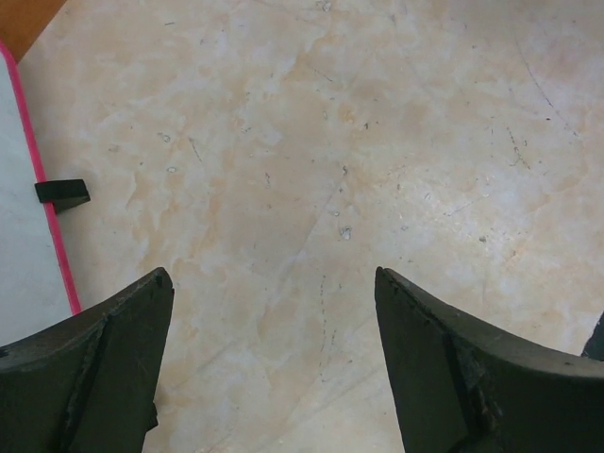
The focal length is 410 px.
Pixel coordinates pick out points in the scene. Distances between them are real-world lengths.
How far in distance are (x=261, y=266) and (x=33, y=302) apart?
0.468 feet

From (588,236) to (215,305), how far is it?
0.250 m

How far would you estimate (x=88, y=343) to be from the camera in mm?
80

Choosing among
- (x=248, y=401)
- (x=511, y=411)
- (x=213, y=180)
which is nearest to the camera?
(x=511, y=411)

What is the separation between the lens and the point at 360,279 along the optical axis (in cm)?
27.3

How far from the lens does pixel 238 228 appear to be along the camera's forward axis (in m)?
0.278

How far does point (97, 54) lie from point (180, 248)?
16.6cm

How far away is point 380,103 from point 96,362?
0.850 feet

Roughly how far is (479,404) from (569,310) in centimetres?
23.9

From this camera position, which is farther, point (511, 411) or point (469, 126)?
point (469, 126)

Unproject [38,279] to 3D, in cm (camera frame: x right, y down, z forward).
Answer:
(-16.4, 3.3, 24.0)

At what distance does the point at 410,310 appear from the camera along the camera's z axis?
0.112m

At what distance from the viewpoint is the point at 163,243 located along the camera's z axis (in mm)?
276

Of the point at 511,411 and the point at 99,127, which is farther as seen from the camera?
the point at 99,127

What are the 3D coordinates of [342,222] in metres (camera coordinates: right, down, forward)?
(0.026, -0.003, 0.279)

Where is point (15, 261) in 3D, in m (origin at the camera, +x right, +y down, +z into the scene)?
(-0.173, 0.021, 0.232)

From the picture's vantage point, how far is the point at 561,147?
11.33 inches

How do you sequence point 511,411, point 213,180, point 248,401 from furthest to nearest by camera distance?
1. point 213,180
2. point 248,401
3. point 511,411

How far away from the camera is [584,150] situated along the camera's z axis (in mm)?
288

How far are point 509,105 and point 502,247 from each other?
0.329ft

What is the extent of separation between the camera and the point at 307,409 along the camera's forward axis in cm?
26.0

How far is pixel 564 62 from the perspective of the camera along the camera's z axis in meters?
0.298

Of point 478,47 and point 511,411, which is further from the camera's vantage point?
point 478,47
